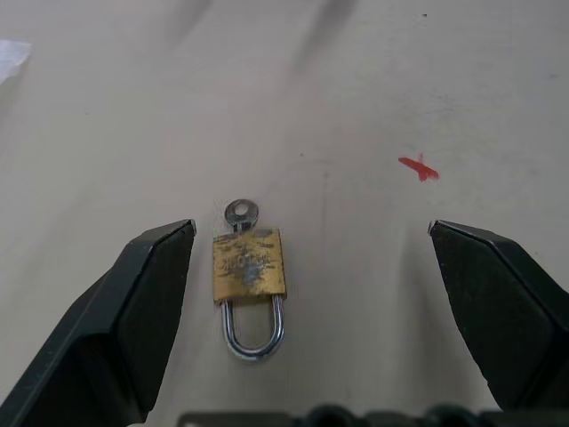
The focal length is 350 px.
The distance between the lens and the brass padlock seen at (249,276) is 108 mm.
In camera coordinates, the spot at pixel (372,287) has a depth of 109 mm.
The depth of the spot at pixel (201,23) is 181 mm.
